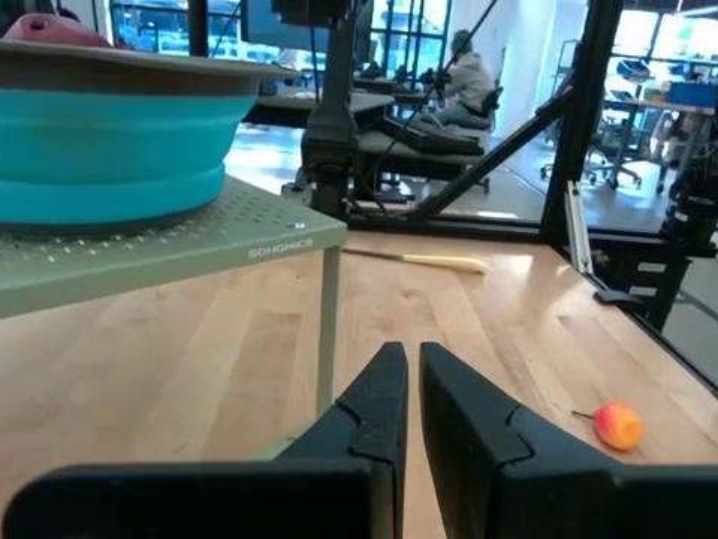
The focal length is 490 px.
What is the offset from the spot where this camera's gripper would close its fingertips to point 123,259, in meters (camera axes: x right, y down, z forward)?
(-0.113, -0.024, 0.099)

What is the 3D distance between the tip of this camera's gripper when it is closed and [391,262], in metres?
0.544

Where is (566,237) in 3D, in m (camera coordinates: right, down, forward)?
(0.330, -0.051, 0.765)

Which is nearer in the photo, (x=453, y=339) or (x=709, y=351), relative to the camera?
(x=453, y=339)

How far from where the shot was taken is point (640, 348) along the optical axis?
49.1 centimetres

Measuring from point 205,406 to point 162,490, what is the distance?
0.341 m

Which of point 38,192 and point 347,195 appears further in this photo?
point 347,195

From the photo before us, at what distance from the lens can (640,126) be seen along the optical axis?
15.409 feet

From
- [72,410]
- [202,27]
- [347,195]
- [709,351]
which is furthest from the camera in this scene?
[709,351]

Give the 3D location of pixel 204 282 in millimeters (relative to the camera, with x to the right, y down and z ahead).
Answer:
(-173, 14, 543)

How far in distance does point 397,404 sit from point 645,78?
18.172ft

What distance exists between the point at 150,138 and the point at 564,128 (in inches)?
26.98

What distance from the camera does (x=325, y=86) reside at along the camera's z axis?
699 millimetres

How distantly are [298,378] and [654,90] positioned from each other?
5.258 metres

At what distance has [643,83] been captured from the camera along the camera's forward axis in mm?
4549

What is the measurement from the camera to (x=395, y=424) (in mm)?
68

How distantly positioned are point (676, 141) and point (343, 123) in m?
5.003

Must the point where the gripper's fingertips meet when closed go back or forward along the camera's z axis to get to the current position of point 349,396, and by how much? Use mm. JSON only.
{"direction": "back", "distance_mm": 31}

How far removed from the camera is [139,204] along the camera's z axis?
8.73 inches

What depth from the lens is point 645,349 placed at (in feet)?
1.601

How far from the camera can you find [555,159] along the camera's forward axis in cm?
75.7

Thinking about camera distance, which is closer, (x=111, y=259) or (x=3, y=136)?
(x=3, y=136)

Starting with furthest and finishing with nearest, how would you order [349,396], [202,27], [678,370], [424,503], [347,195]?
[202,27] > [347,195] > [678,370] > [424,503] > [349,396]

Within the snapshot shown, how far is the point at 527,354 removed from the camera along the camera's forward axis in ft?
1.513

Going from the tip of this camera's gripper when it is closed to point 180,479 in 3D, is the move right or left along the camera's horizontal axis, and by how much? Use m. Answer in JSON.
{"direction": "left", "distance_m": 0.024}

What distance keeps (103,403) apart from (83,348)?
84 millimetres

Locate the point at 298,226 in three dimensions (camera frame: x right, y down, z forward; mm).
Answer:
(-33, -23, 267)
